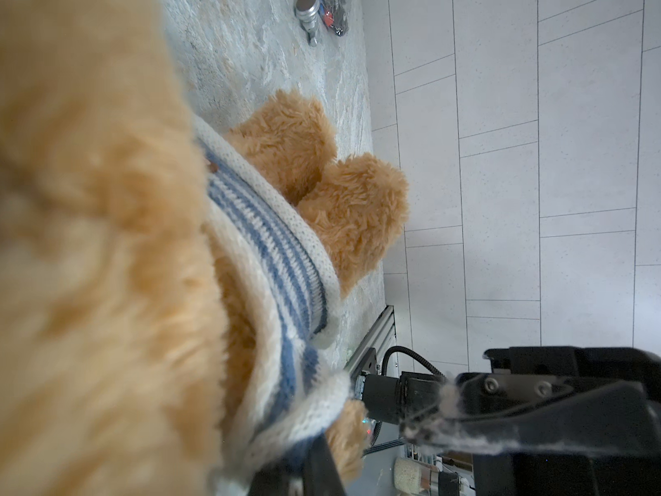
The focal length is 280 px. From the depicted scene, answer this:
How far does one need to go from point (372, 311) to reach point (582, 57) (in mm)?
565

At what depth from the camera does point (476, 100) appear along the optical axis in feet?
2.10

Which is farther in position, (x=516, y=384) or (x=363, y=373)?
(x=363, y=373)

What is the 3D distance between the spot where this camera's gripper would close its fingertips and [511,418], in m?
0.07

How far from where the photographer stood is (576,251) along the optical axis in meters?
0.61

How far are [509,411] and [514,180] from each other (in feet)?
2.07

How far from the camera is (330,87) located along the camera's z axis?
1.445 ft

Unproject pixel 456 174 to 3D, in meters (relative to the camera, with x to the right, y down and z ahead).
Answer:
(0.275, -0.151, 0.671)

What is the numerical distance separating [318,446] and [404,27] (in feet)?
2.62

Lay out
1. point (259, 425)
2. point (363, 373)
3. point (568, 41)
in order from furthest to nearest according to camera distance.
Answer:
point (568, 41) → point (363, 373) → point (259, 425)

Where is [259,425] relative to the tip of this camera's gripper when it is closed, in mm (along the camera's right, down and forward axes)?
(-5, -14, -24)

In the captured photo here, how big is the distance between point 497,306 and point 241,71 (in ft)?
2.24

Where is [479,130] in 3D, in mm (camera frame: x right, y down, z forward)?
(307, -229, 645)

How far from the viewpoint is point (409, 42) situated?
26.32 inches

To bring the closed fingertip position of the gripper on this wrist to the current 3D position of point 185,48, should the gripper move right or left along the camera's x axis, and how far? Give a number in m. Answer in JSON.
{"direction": "left", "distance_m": 0.090}

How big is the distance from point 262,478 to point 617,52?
31.02 inches

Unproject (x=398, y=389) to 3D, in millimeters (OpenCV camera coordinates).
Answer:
(98, 198, 421)

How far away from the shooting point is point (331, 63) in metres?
0.45

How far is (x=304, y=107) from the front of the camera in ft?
0.61

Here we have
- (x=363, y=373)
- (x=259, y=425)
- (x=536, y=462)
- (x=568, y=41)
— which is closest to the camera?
(x=259, y=425)

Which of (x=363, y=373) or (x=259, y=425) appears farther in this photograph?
(x=363, y=373)

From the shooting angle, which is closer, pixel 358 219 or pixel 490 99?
pixel 358 219

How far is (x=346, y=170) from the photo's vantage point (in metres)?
0.17

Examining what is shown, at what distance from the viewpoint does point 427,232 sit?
2.327ft

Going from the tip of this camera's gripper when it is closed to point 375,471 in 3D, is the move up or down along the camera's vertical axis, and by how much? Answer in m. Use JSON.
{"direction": "down", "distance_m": 0.345}

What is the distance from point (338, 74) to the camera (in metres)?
0.48

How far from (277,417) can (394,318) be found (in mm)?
724
